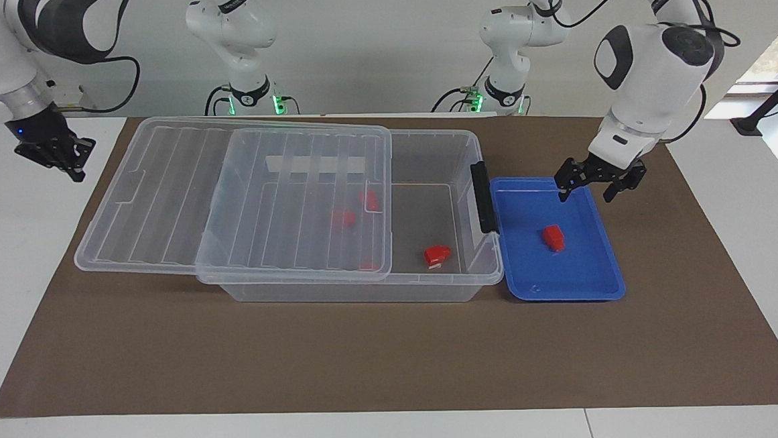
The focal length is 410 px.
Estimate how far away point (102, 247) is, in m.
0.768
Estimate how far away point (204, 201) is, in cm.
83.8
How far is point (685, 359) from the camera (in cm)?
85.0
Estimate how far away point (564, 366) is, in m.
0.837
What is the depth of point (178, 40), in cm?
170.2
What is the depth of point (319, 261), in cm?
75.9
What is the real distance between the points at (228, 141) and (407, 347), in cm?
60.0
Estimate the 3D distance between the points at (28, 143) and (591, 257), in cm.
113.8
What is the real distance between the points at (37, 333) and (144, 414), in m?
0.305
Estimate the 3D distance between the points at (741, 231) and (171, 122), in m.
1.423
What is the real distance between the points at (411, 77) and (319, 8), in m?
0.523
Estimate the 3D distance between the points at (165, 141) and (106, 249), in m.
0.278
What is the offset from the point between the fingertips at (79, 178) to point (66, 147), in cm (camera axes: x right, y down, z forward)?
3.5, -5.0, -7.9
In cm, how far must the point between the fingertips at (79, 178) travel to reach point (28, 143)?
13.6
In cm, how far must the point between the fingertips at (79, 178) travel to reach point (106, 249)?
15.1
